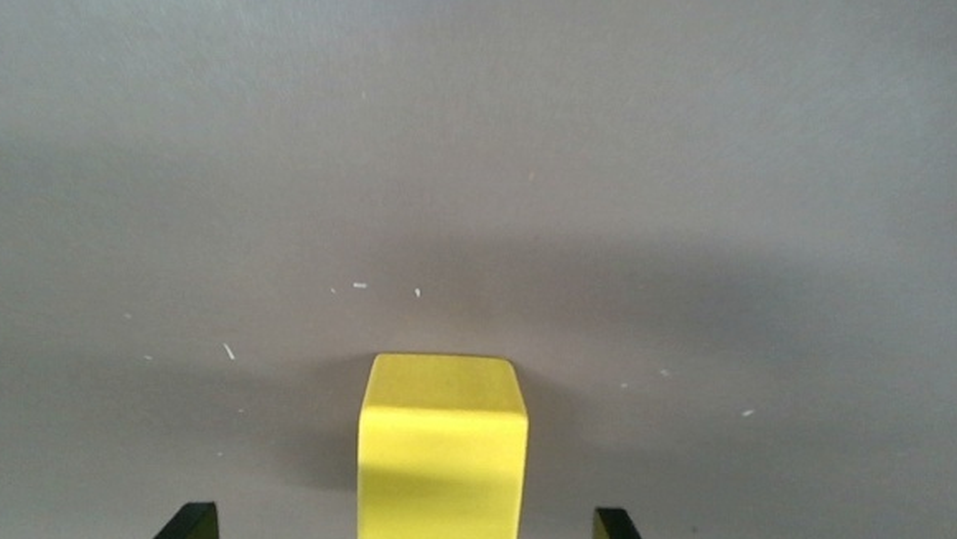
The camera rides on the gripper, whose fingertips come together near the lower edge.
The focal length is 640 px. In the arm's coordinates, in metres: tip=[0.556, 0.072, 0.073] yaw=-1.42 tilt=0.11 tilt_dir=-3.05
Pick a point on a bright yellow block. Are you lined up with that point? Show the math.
Bright yellow block: pixel (443, 416)
Where the gripper would land: (417, 468)
Offset right in the image ≈ 0.007 m
Offset up in the image ≈ 0.015 m
Image right, in the arm's axes = (cos(yaw), sin(yaw)) = (cos(-1.42), sin(-1.42)) = (0.150, -0.989)
Image up, in the arm's axes = (-sin(yaw), cos(yaw)) = (0.989, 0.150)
Move = offset right × image right + offset up × image up = 0.007 × (0.150, -0.989) + 0.015 × (0.989, 0.150) = (0.016, -0.005) m
Target = tip + move = (0.556, 0.072) + (0.016, -0.005) = (0.572, 0.067) m
Length of the move = √(0.016² + (-0.005)²) = 0.017 m
Lined up (within 0.02 m)? 0.017 < 0.02, so yes
